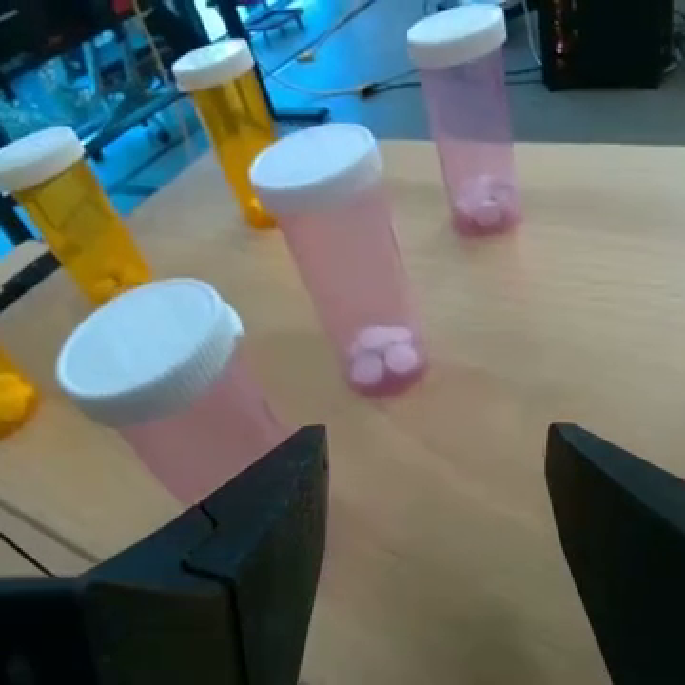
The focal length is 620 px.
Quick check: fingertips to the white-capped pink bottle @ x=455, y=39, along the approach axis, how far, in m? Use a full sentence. Ignoring sideways offset, the white-capped pink bottle @ x=455, y=39 is ahead of the fingertips along the gripper's pointing direction by 0.078 meters.
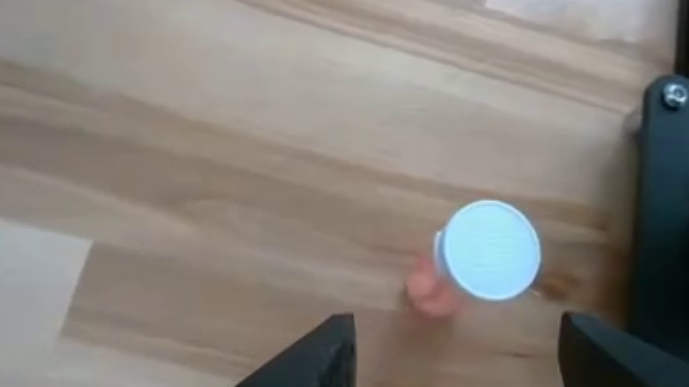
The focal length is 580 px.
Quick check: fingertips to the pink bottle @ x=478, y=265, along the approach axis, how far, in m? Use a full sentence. Ignoring sideways offset, the pink bottle @ x=478, y=265 is ahead of the fingertips along the gripper's pointing direction by 0.041 meters.
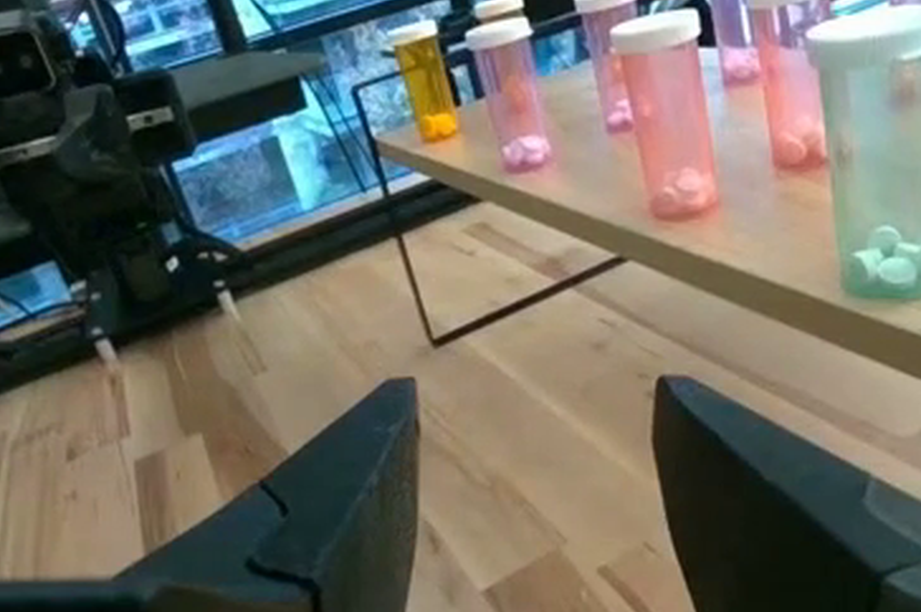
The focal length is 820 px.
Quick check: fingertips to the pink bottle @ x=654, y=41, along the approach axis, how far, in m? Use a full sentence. Ignoring sideways offset, the pink bottle @ x=654, y=41 is ahead of the fingertips along the gripper's pointing direction by 0.150 meters.
